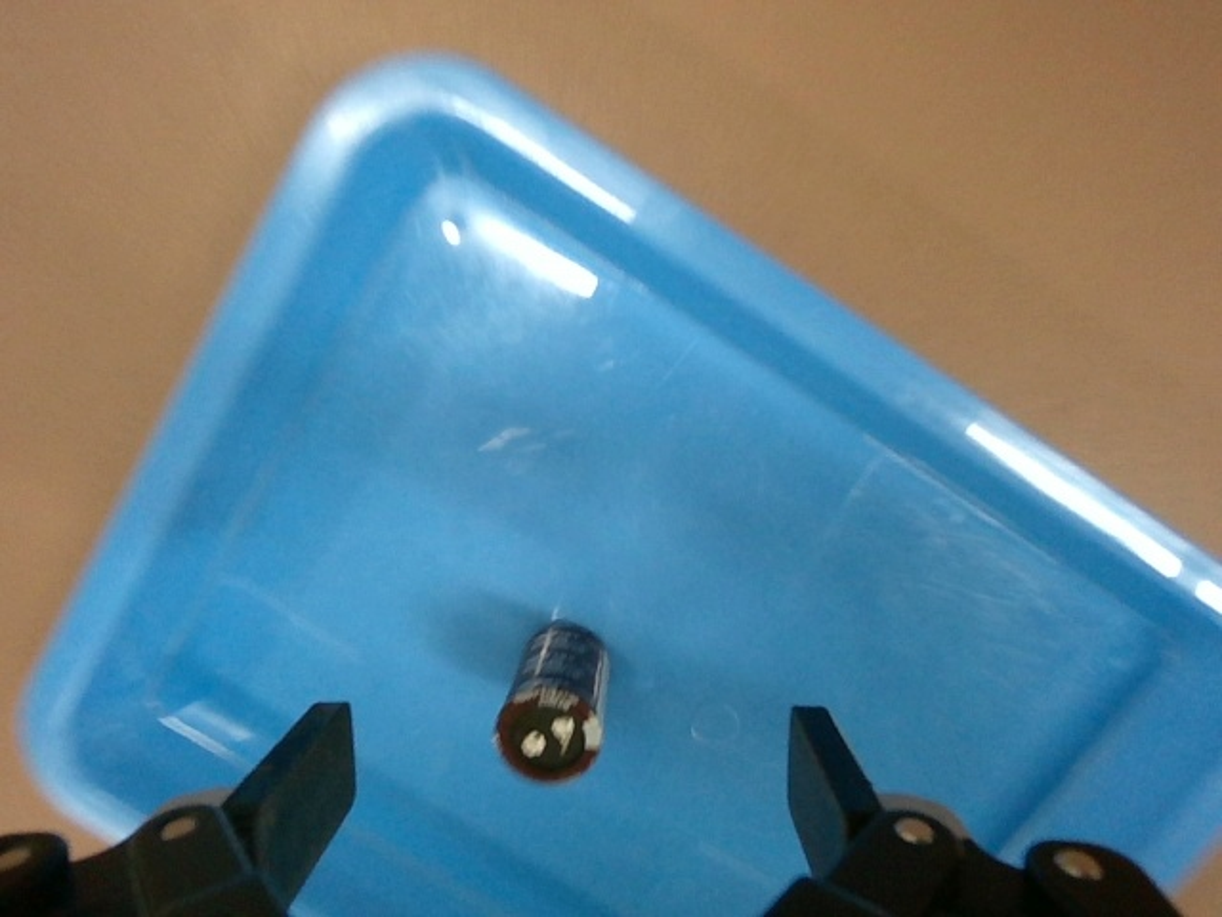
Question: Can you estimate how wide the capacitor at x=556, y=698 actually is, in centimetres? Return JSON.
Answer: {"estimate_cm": 2.9}

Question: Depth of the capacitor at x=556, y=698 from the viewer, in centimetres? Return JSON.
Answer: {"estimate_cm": 20.3}

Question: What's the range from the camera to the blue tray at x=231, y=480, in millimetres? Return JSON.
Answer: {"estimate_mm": 229}

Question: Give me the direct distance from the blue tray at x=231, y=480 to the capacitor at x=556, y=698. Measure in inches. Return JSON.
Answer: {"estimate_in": 4.8}

